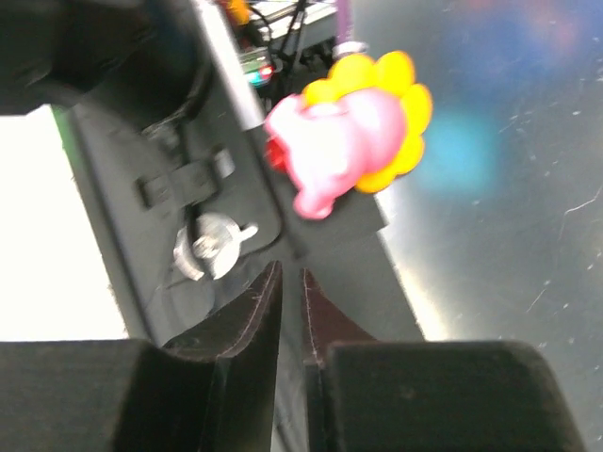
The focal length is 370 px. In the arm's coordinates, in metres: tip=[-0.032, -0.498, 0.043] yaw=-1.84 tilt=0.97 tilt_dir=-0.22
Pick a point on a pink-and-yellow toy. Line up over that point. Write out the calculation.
Pink-and-yellow toy: at (349, 134)
Where the gripper would land: (293, 275)
Offset right in the picture: about 0.025 m
Offset up in the picture: about 0.053 m
Picture right, in the arm's axes = (cos(yaw), sin(yaw)) = (cos(-1.84), sin(-1.84)) = (-0.266, -0.964)
Picture up, in the arm's axes = (-sin(yaw), cos(yaw)) = (0.964, -0.266)
Move = offset right * picture right + offset up * picture up = 0.025 * (-0.266, -0.964) + 0.053 * (0.964, -0.266) = (0.044, -0.038) m
Goal = tip + move = (-0.032, -0.498) + (0.044, -0.038) = (0.012, -0.536) m
Length of the move = sqrt(0.044^2 + (-0.038)^2) = 0.058 m
Already lined up (within 0.02 m)? 0.058 >= 0.02, so no
